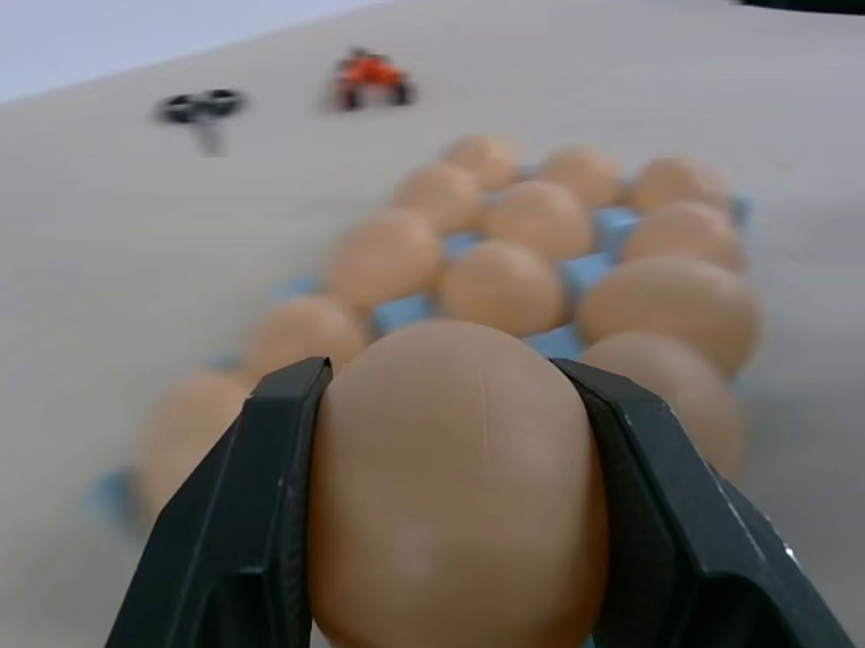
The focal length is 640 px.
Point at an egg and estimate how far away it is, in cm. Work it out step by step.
Position in the image: (727, 328)
Endpoints: (592, 289), (760, 329)
Apparent span = √((760 − 592)² + (329 − 289)²) = 173 px
Physical span ≈ 4.7 cm
Distance from the camera = focal length × physical span ÷ apparent span = 640 × 4.7 ÷ 173 = 17.4 cm
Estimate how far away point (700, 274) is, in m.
0.181
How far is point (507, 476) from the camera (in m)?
0.071
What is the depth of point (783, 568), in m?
0.061
